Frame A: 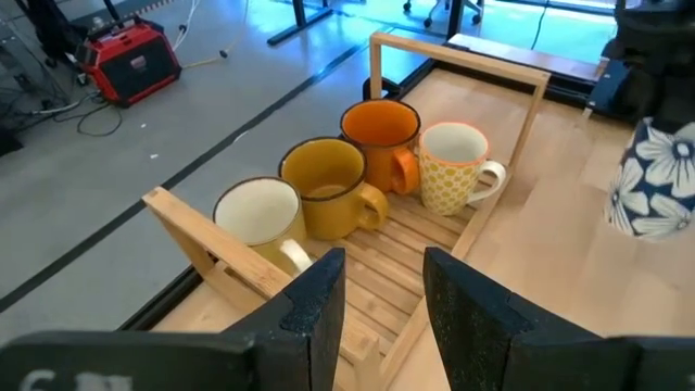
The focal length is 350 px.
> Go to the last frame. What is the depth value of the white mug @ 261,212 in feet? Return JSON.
{"answer_ft": 1.2}
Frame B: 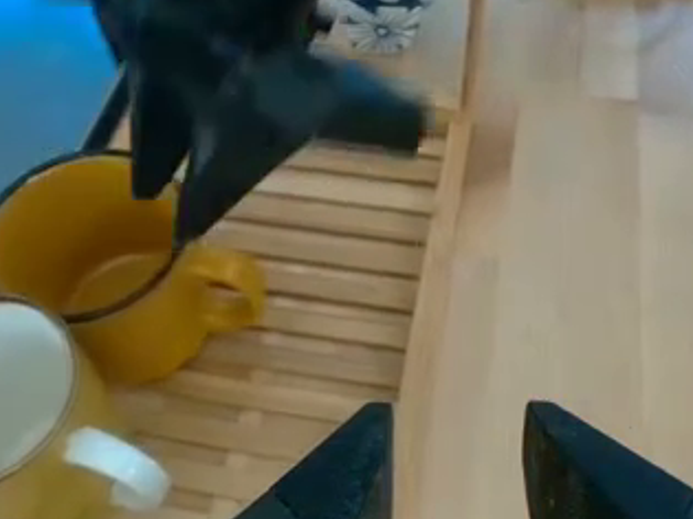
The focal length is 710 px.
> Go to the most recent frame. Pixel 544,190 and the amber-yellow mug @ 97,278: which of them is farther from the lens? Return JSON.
{"answer": "pixel 544,190"}
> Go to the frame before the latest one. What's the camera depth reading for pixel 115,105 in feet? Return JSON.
{"answer_ft": 8.0}
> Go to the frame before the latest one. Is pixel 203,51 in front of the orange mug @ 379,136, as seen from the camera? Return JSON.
{"answer": false}
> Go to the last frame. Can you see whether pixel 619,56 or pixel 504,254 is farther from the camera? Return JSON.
{"answer": "pixel 619,56"}
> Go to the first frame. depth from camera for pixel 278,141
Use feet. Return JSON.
{"answer_ft": 6.9}
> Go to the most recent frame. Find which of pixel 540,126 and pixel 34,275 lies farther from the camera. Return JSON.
{"answer": "pixel 540,126"}
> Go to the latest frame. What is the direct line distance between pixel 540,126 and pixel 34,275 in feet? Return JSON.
{"answer_ft": 1.2}
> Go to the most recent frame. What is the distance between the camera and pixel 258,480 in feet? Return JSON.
{"answer_ft": 1.3}
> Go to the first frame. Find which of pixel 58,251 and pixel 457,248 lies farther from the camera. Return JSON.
{"answer": "pixel 58,251"}
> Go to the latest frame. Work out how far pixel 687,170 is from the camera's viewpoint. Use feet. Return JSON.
{"answer_ft": 1.7}
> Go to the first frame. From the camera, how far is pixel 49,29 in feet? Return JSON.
{"answer_ft": 8.2}
